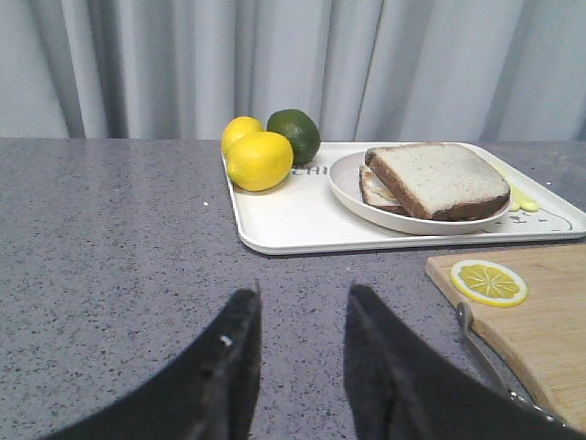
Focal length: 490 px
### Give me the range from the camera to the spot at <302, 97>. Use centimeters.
68.8

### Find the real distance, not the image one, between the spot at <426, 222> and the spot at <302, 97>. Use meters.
0.320

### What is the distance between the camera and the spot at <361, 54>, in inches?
26.6

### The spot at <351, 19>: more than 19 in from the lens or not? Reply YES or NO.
YES

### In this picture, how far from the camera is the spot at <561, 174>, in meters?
0.667

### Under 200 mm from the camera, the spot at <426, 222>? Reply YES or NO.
NO

